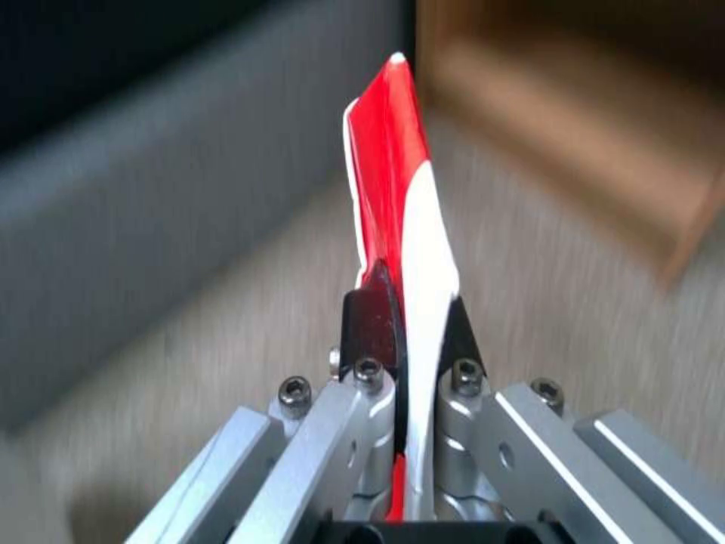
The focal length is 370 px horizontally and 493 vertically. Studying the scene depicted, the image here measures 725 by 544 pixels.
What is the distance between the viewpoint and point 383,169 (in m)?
0.13

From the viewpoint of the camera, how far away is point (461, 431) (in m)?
0.09

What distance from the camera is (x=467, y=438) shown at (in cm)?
9.2

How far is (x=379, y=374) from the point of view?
0.10 m

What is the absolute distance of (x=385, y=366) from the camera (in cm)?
10.4

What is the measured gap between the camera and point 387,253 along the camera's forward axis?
0.14 metres

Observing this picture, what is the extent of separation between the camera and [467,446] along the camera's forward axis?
0.09m

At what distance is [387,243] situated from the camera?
13.4 centimetres

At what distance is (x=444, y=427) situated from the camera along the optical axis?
9.5 cm
